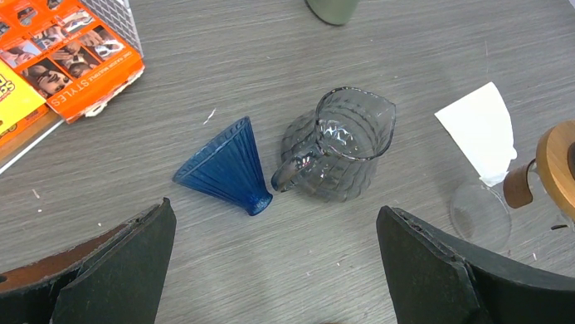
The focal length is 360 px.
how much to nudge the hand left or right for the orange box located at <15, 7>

27.4 cm to the left.

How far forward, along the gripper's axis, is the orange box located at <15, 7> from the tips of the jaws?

Around 28.2 cm.

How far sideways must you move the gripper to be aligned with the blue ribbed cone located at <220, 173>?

5.5 cm to the left.

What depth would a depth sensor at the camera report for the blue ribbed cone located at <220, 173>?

Around 32.3 cm.

